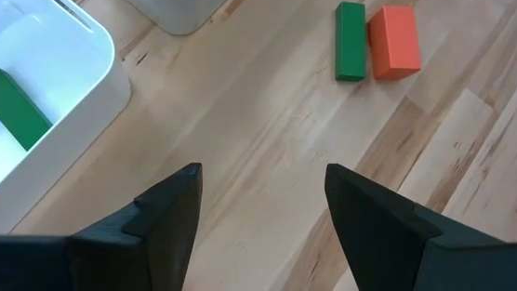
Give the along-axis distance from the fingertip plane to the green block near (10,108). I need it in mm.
129 mm

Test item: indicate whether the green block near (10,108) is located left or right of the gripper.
Left

